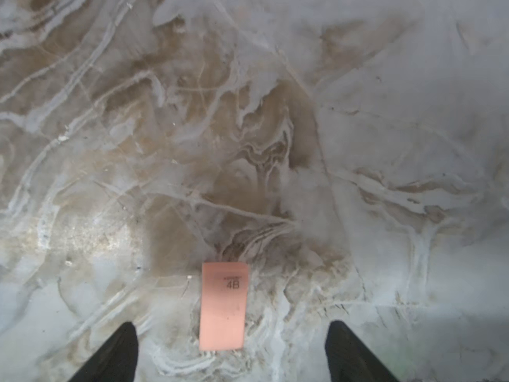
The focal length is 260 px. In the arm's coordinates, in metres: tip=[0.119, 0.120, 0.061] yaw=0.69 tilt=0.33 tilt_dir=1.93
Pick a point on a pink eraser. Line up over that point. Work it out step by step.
Pink eraser: at (224, 304)
Going straight down, the gripper lands at: (225, 276)
Error right in the image: about -0.001 m
Error up in the image: about -0.015 m
Image right, in the arm's axes = (cos(yaw), sin(yaw)) = (cos(0.69), sin(0.69)) = (0.771, 0.637)
Image up, in the arm's axes = (-sin(yaw), cos(yaw)) = (-0.637, 0.771)
Move = error right * image right + error up * image up = -0.001 * (0.771, 0.637) + (-0.015) * (-0.637, 0.771) = (0.009, -0.012) m
Target = tip + move = (0.119, 0.120) + (0.009, -0.012) = (0.128, 0.108) m
Length of the move = sqrt(0.009^2 + (-0.012)^2) = 0.015 m
Lined up before the move (within 0.02 m)? 0.015 < 0.02, so yes
